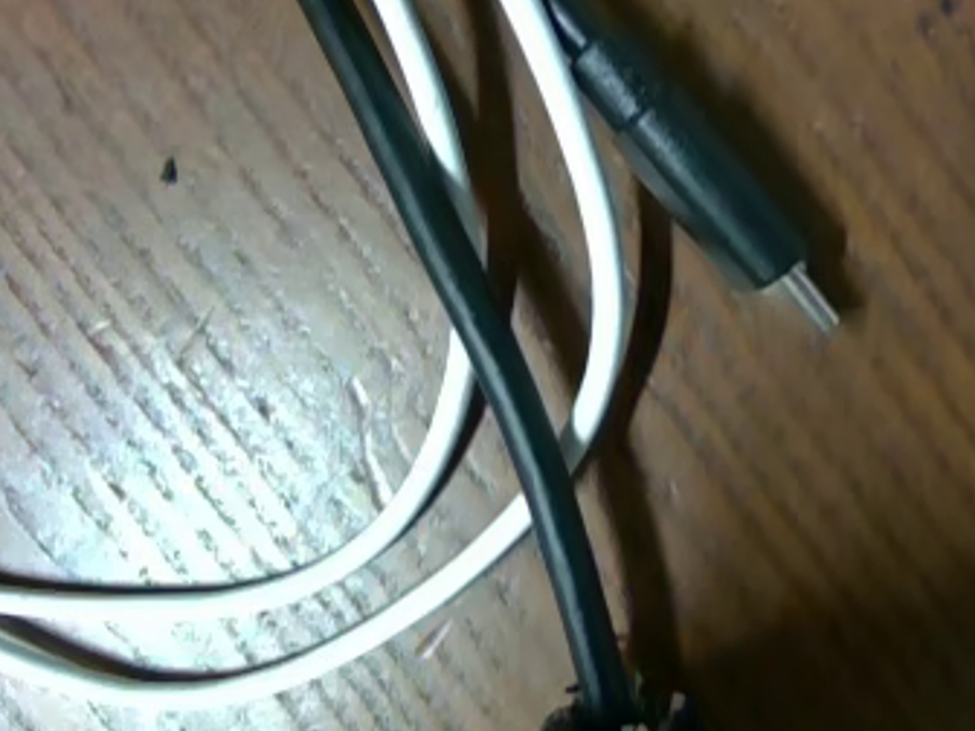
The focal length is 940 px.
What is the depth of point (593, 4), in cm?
8.4
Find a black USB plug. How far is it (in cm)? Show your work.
Position in the image: (692, 169)
Edge pixels: (546, 2), (832, 330)
Span in pixels = sqrt((832 - 546)^2 + (330 - 2)^2) = 435 px
True span: about 3.9 cm
Distance from the camera = focal length * true span / span in pixels = 940 * 3.9 / 435 = 8.4 cm
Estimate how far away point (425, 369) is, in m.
0.092
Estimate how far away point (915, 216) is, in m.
0.087
